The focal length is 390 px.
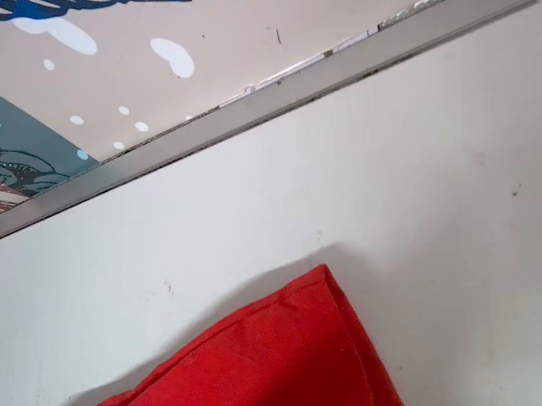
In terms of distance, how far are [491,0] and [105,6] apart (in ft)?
0.65

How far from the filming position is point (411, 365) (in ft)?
0.49

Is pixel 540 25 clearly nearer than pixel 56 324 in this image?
Yes

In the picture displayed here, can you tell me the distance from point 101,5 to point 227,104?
3.32 inches

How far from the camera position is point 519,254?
0.468 feet

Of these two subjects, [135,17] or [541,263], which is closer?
[541,263]

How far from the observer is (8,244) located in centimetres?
31.9

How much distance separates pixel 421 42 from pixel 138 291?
0.678ft

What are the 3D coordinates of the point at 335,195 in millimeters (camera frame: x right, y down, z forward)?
(33, -3, 191)

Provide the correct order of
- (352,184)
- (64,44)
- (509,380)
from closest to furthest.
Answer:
(509,380) < (352,184) < (64,44)

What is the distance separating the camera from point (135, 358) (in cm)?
22.2

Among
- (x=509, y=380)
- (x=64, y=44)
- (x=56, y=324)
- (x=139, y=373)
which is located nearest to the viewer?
(x=509, y=380)

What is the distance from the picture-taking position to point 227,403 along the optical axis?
173 mm

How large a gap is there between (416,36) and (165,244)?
17.9cm

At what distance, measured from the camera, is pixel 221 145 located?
0.24 metres

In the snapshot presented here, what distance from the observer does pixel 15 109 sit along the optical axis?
0.930 feet

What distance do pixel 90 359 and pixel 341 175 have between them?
0.599 ft

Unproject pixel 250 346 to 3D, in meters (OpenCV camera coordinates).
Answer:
(-0.009, 0.063, 0.177)

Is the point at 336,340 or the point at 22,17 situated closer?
the point at 336,340

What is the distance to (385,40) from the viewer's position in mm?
225

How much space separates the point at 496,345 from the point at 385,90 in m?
0.12

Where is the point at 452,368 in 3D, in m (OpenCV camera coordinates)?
(0.072, 0.061, 0.141)

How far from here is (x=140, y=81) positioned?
0.26m
